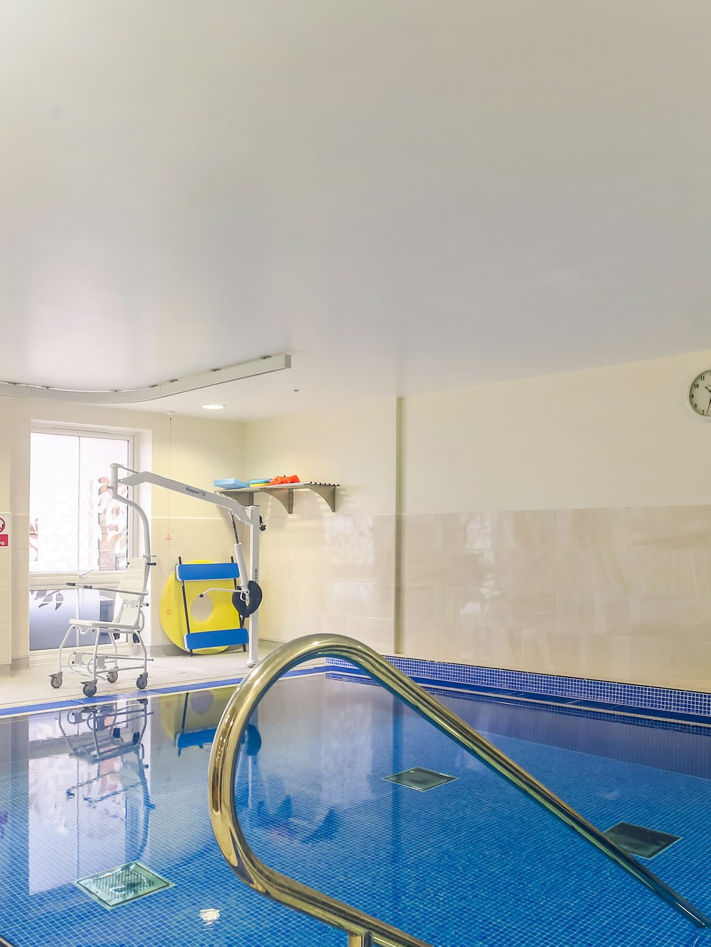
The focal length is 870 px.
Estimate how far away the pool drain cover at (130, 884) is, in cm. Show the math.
Edges: (76, 882), (172, 885)
Actual size ≈ 34.2 cm
Size in the image = √((172 − 76)² + (885 − 882)²) = 96 px
Depth = focal length × actual size / size in the image = 870 × 34.2 / 96 = 309.9 cm
